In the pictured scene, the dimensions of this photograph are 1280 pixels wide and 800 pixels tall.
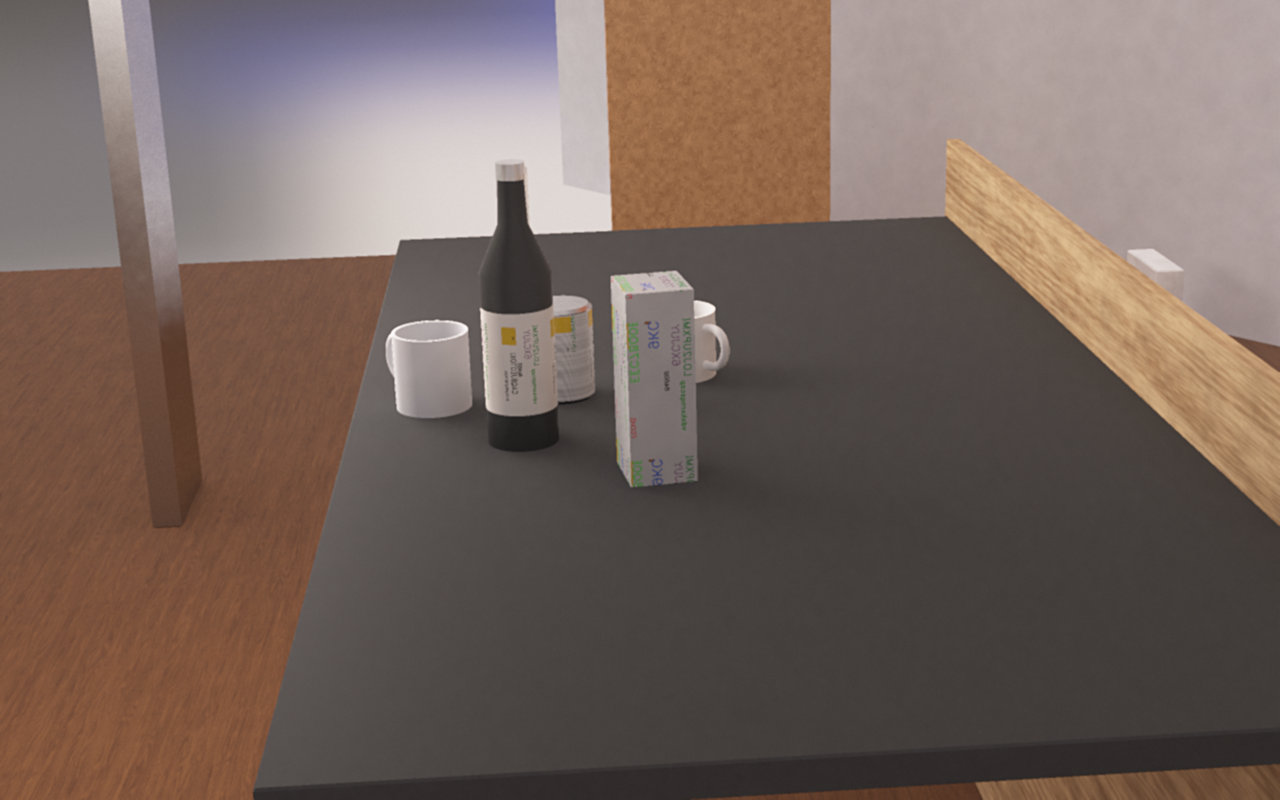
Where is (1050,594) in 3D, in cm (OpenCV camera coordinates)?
(34.6, 16.4, 152.2)

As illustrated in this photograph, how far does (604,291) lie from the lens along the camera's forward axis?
8.274 ft

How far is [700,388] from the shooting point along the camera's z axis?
208.9cm

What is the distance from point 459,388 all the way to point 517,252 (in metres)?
0.237

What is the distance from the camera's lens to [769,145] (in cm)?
482.2

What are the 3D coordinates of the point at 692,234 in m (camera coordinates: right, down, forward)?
(0.083, -0.261, 2.843)

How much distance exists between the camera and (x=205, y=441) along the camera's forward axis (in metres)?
4.616

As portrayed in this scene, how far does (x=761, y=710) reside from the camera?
4.401ft

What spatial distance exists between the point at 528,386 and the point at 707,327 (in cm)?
29.4

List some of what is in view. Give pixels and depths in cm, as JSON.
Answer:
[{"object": "mug", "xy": [430, 368], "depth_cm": 199.7}]

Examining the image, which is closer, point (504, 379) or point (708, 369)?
point (504, 379)

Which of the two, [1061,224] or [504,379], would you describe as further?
[1061,224]

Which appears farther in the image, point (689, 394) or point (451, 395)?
point (451, 395)

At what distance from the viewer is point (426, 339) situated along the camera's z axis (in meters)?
2.071

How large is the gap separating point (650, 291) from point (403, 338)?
42.5 cm

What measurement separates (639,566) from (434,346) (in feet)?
1.620

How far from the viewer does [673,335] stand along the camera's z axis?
1.749m

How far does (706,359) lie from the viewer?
2110 mm
